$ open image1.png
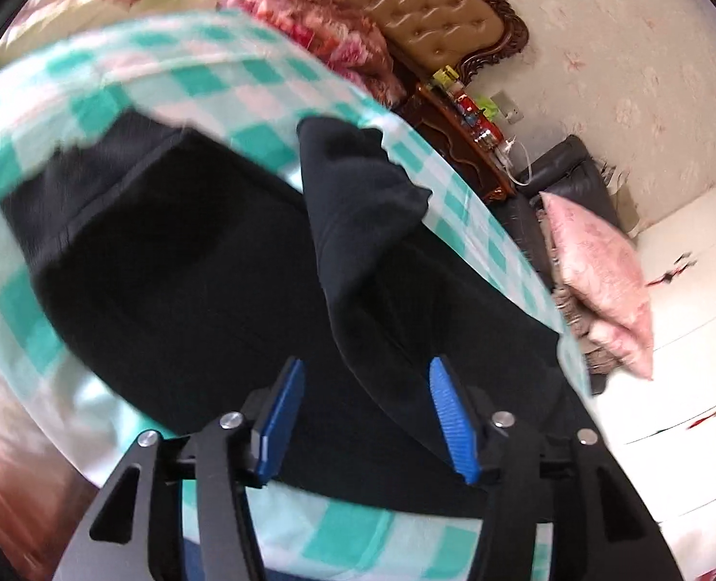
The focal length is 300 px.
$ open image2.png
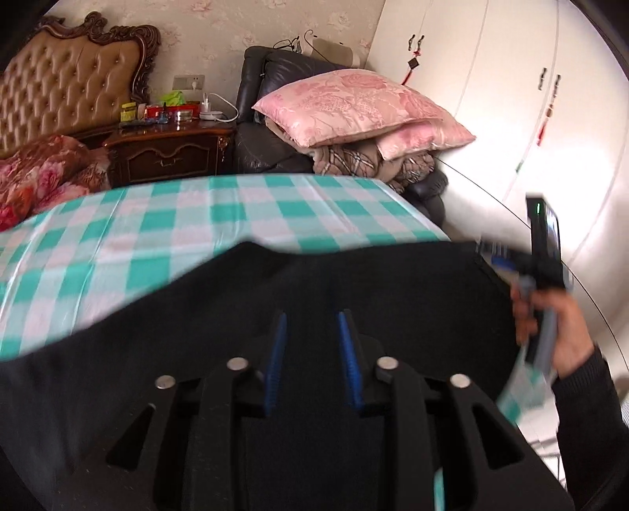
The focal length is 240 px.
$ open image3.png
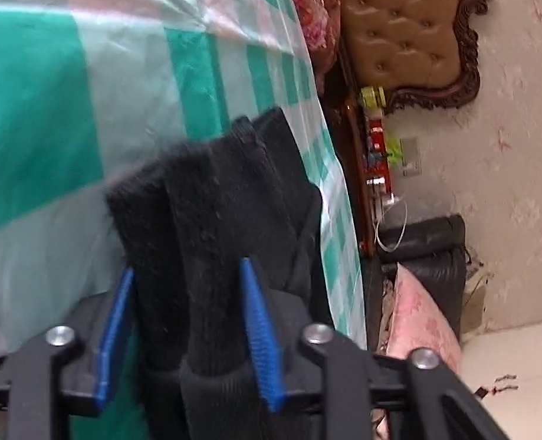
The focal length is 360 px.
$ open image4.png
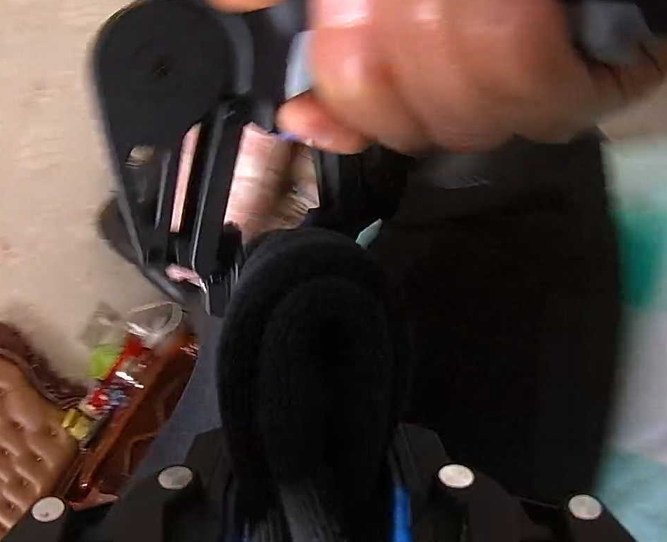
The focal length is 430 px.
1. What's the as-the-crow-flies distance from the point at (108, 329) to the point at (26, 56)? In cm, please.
116.8 cm or so.
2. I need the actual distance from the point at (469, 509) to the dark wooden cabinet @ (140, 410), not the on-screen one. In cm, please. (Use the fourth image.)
About 117.3 cm apart.
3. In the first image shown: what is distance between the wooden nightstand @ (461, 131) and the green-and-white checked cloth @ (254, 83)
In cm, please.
Estimated: 88.8 cm.
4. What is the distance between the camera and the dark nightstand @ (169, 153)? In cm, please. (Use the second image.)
Looks like 79.8 cm.
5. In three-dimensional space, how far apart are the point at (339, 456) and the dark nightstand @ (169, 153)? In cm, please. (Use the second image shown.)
It's about 107.1 cm.
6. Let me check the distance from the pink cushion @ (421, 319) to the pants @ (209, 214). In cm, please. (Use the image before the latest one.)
I'd say 121.8 cm.
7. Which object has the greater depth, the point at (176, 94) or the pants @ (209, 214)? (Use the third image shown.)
My answer is the point at (176, 94).
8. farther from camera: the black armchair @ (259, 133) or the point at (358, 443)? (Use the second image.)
Farther: the black armchair @ (259, 133)
